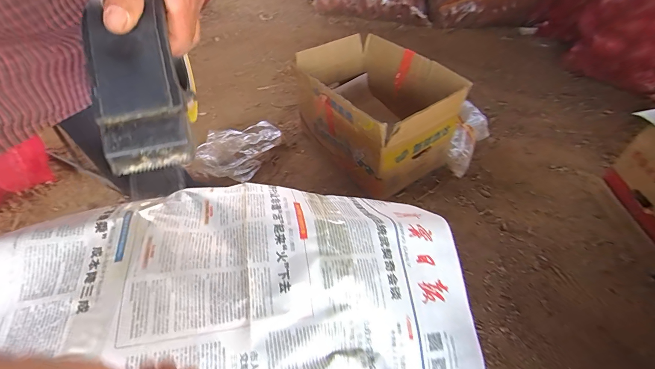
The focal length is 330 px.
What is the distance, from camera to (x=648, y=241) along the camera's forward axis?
2.642ft

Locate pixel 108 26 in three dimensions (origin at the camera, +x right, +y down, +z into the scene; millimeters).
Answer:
(-158, -114, 236)

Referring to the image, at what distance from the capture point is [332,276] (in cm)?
37.8

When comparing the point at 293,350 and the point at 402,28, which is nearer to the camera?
the point at 293,350

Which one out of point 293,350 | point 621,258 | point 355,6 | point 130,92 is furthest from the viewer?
point 355,6

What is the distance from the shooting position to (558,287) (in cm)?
76.4

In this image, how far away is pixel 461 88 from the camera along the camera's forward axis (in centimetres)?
85.7

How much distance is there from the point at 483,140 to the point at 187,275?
1.06 m

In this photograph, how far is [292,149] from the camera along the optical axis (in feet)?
3.62

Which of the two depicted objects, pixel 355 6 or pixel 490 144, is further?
pixel 355 6

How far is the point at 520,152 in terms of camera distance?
3.891 ft

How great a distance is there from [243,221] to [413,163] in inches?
24.43

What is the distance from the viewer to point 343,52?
1.11m

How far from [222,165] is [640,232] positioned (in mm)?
1120

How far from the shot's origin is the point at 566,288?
762 mm

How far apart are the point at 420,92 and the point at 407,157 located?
26.1 cm

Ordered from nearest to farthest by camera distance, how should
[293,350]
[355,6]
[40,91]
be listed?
[293,350], [40,91], [355,6]

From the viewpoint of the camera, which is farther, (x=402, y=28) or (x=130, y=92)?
(x=402, y=28)

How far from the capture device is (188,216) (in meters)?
0.42

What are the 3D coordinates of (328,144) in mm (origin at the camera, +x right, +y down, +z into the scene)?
(5, -123, 1004)

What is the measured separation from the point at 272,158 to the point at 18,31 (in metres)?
0.72

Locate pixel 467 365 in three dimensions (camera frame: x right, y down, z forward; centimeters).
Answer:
(16.3, 21.2, 38.3)

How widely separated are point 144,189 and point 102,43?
0.53 meters
